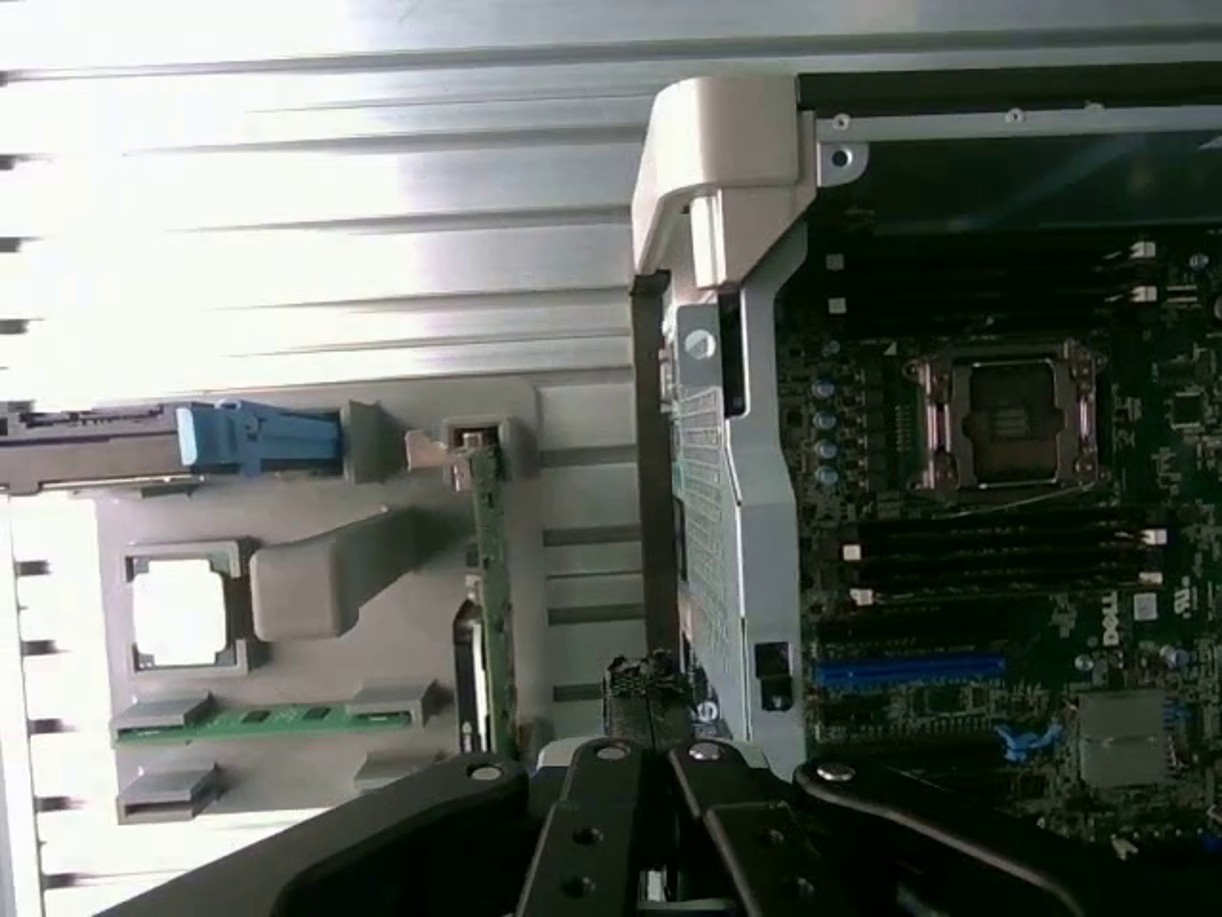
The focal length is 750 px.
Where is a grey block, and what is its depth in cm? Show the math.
Location: (176, 793)
Endpoints: (165, 772), (171, 820)
Size in pixels = √((171 − 165)² + (820 − 772)²) = 48 px
Real size ≈ 2.3 cm
Distance = focal length × real size / size in pixels = 750 × 2.3 / 48 = 35.9 cm
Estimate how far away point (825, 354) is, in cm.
35.6
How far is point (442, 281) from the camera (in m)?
0.373
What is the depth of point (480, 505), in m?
0.294
